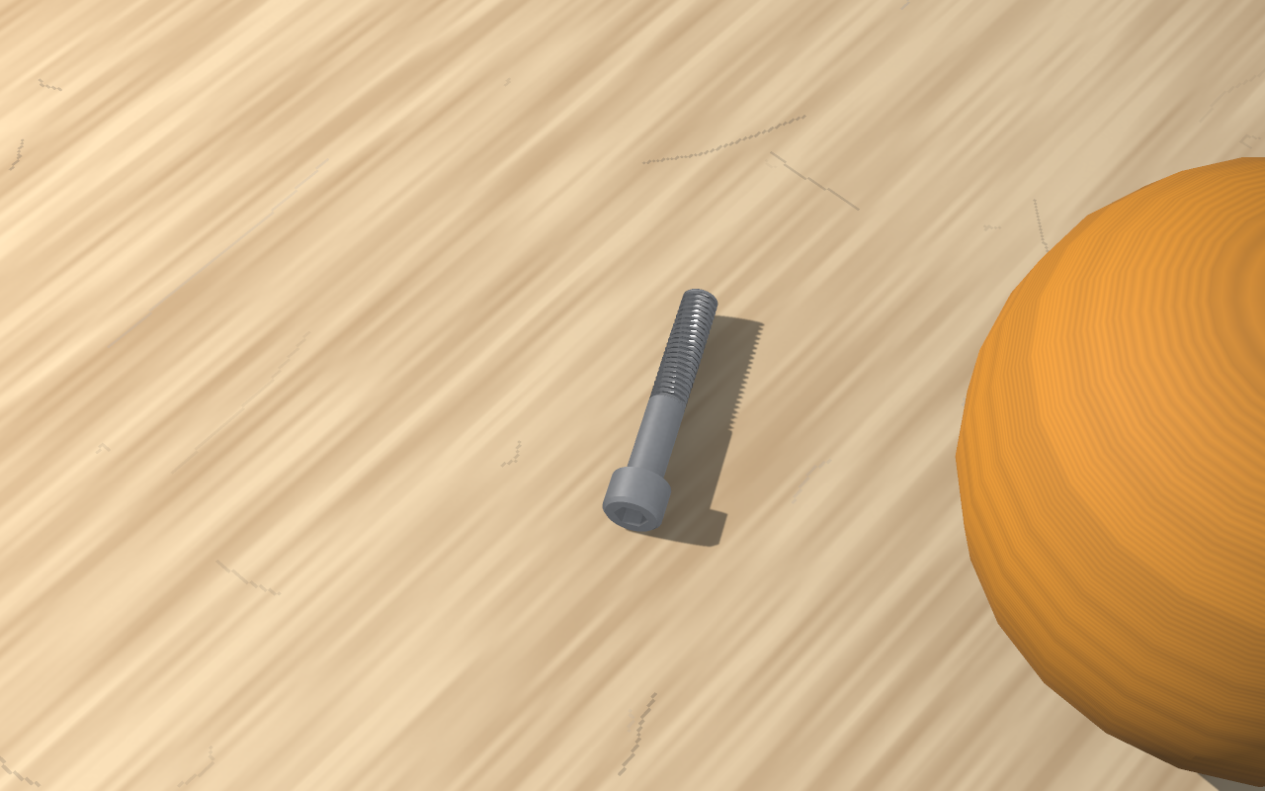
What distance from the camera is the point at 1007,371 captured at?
0.268m

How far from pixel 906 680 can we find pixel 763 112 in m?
0.108

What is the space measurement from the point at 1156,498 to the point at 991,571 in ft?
0.106

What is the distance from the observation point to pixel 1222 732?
0.257 metres

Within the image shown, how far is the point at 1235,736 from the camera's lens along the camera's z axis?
0.257 m

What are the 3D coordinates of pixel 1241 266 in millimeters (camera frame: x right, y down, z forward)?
(74, -16, 253)

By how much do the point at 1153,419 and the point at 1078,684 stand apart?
0.039 meters

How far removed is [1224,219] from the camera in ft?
0.851

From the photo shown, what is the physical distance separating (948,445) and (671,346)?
0.046 metres

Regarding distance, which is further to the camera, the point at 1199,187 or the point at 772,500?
the point at 772,500

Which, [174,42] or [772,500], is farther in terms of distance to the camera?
[174,42]

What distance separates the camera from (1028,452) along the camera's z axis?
26.1 cm

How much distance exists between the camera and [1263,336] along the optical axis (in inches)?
9.73

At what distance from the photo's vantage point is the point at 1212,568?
0.245 metres

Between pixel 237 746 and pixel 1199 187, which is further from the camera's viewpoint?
pixel 237 746

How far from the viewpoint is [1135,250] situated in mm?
262

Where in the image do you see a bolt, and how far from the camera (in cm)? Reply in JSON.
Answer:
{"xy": [661, 420], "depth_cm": 31.9}

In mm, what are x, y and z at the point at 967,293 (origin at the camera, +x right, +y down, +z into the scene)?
(55, -17, 343)
